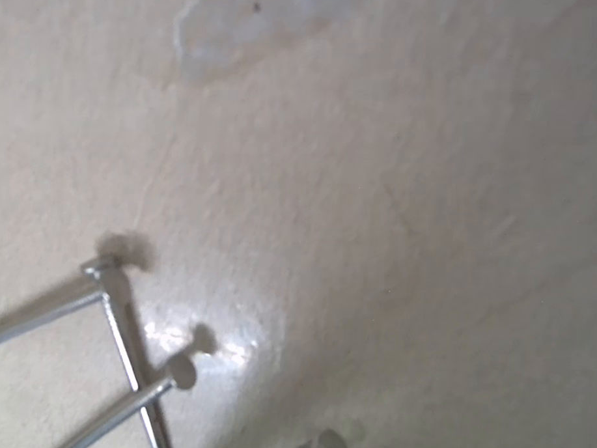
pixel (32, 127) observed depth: 7.9 cm
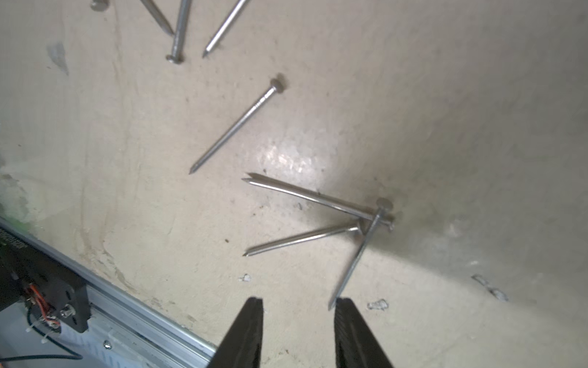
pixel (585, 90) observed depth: 7.2 cm
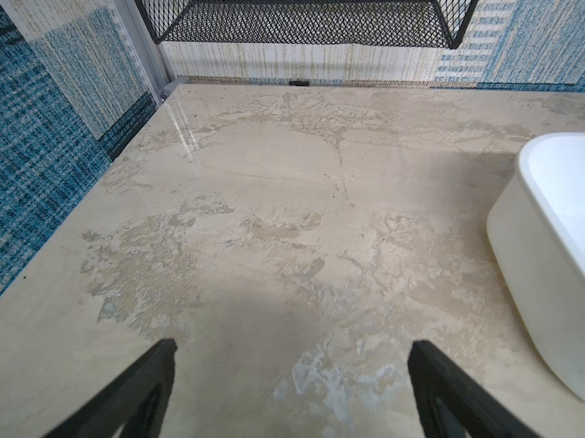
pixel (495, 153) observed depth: 25.4 cm
